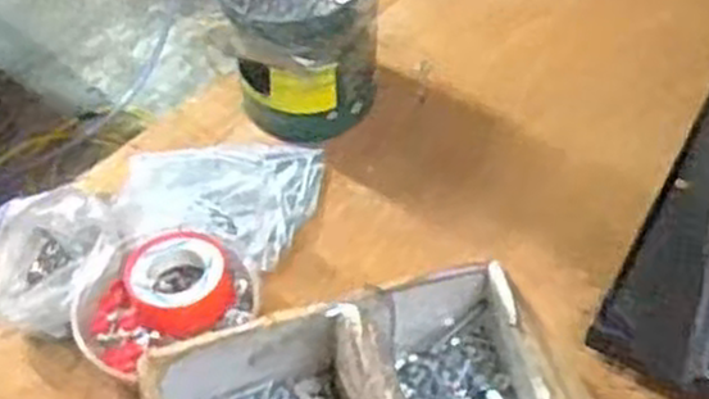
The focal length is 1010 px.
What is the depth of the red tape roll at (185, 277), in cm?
65.3
